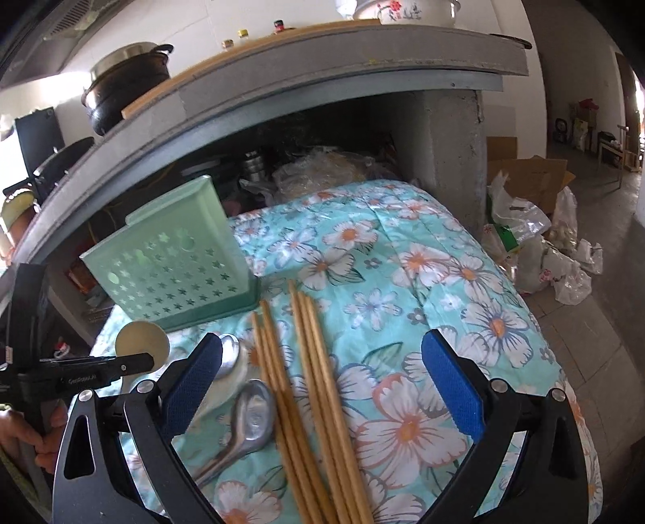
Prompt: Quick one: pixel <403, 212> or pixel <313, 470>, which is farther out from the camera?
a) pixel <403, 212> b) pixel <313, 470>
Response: a) pixel <403, 212>

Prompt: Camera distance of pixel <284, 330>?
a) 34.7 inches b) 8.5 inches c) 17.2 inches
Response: b) 8.5 inches

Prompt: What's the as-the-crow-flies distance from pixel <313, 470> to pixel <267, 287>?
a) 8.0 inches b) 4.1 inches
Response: a) 8.0 inches

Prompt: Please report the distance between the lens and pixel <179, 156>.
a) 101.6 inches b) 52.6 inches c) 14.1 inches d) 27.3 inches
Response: c) 14.1 inches

